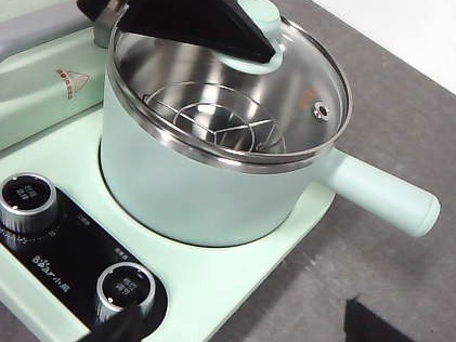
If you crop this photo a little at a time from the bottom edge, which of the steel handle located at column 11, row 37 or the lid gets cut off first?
the lid
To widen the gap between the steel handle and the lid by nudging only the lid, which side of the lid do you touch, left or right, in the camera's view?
left
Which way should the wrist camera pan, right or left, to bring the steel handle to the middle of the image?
left
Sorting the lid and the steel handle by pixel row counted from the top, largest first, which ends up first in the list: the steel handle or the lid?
the lid
